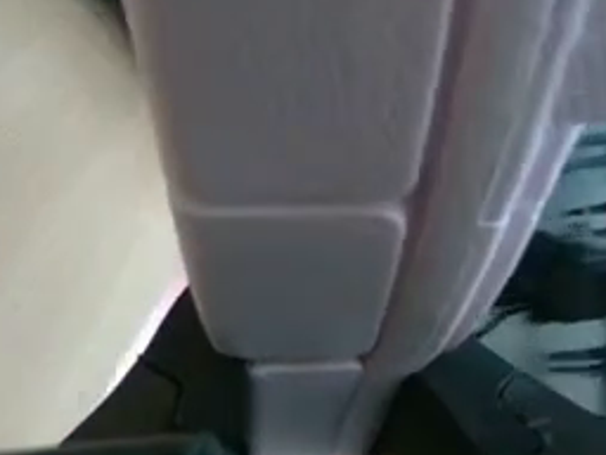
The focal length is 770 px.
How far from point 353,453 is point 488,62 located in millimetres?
52

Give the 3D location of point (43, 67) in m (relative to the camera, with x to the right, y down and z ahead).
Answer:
(-0.075, -0.046, 0.214)

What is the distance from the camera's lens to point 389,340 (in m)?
0.075

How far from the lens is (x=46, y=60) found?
8.45 inches

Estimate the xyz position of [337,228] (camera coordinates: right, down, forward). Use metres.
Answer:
(0.003, 0.000, 0.064)

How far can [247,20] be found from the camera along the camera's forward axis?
0.167ft

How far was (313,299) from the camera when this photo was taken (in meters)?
0.070

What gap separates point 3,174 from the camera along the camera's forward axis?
19.8 centimetres

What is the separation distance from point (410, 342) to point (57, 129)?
6.59 inches

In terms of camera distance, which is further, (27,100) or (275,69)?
(27,100)

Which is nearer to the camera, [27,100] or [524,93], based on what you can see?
[524,93]

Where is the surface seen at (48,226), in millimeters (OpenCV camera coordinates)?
(-71, 0, 210)

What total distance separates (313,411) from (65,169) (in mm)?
157

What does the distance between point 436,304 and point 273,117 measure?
0.025 metres

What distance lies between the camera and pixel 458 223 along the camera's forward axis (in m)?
0.064

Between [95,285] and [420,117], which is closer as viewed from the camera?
[420,117]

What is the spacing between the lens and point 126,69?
243mm

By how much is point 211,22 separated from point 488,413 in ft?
0.134

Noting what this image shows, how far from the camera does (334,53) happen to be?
0.053 m

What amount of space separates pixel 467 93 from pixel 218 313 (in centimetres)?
3.1

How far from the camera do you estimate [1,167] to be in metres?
0.197
